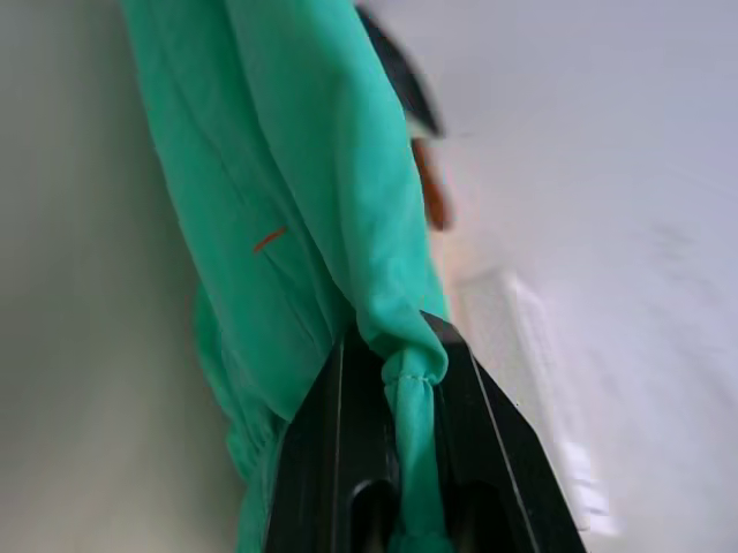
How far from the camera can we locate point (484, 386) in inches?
2.59

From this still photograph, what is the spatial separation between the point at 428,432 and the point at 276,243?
0.199 ft

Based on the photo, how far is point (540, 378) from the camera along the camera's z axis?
1.446ft

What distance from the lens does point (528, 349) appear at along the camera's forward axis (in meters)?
0.461

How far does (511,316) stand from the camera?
0.489m

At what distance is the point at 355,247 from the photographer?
78 mm

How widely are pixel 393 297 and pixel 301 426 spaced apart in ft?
0.081

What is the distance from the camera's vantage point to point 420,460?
0.061 m

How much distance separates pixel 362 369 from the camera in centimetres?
6.8

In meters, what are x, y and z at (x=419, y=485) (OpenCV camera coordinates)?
(0.007, 0.028, 0.060)

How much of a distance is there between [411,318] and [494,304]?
0.457 meters

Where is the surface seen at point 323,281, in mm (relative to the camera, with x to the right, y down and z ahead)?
(-10, 2, 95)

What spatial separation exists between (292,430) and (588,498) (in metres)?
0.511

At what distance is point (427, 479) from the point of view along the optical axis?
2.38 inches

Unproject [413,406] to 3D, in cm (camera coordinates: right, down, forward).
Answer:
(0.6, 1.8, 6.3)

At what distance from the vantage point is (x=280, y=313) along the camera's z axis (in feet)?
0.338
